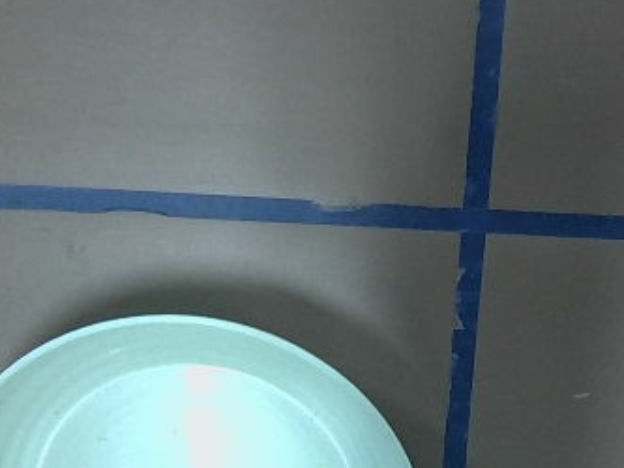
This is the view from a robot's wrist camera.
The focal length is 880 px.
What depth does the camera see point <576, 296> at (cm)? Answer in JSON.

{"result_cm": 34.2}

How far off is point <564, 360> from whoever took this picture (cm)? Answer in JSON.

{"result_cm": 34.8}

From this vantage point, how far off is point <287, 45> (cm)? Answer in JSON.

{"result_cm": 33.2}

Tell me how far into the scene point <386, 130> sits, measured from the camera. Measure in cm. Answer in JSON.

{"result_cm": 33.5}

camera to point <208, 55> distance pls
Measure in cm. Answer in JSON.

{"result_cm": 33.6}

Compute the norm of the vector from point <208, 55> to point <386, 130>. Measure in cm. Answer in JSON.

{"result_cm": 7.1}

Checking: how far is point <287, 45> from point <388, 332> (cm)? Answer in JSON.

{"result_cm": 11.8}

